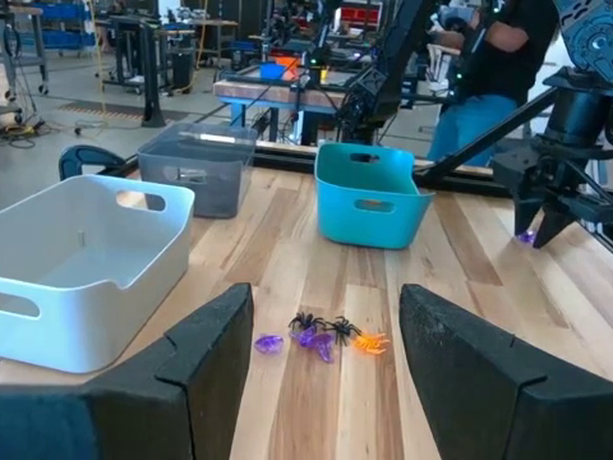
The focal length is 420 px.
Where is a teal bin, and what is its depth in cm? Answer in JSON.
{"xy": [373, 171], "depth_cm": 66.1}
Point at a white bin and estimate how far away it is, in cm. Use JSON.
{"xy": [55, 275], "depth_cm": 40.5}
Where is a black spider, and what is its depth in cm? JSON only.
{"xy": [342, 326], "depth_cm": 37.3}
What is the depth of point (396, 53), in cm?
62.8
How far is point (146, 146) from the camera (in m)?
0.54
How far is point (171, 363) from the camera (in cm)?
6.4
